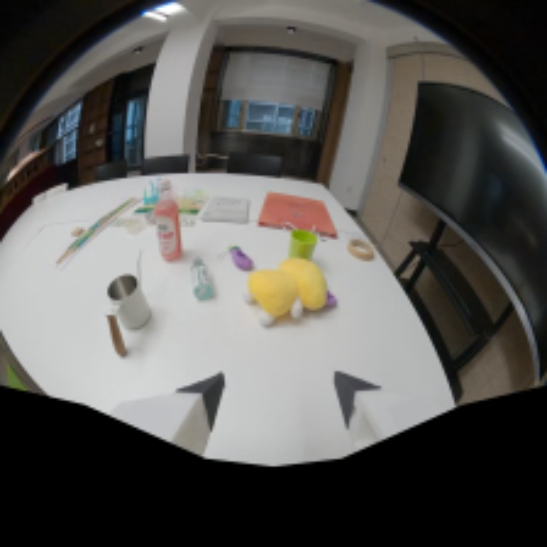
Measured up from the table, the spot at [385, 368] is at 0.0cm.
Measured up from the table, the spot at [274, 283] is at 8.3cm.
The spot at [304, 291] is 6.4cm above the table.
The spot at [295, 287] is 7.0cm above the table.
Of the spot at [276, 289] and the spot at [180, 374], the spot at [276, 289] is higher.
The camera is 34.5cm above the table.
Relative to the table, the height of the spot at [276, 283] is 8.3cm.
